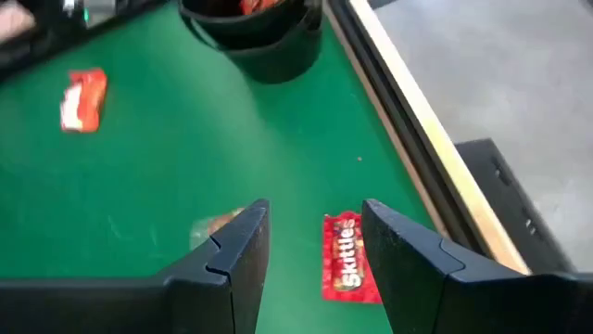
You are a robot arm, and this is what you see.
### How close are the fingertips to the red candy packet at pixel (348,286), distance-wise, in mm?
178

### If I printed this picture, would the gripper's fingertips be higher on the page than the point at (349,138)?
no

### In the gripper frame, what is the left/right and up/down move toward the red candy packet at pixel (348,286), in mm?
right by 36 and down by 134

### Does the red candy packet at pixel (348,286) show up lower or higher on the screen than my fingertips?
lower

